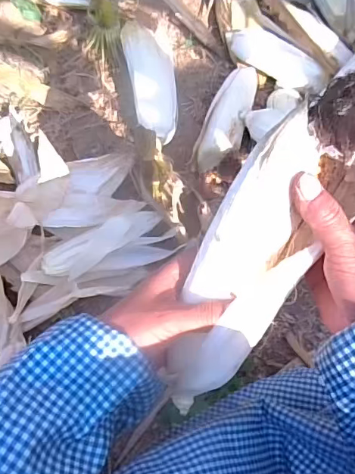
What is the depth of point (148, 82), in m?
0.754
